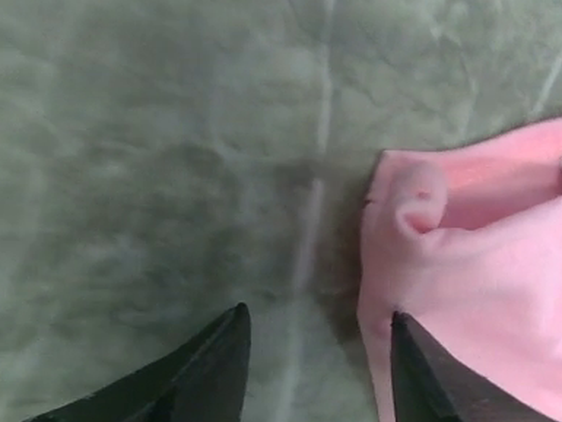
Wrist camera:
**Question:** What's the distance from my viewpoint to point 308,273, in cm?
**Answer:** It's about 15.9 cm away.

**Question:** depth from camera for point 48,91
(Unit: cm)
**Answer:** Roughly 12.3 cm from the viewpoint.

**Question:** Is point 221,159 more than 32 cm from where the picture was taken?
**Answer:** nope

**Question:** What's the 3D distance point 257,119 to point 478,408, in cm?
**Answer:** Close to 8.8 cm.

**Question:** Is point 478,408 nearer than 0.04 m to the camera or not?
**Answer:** nope

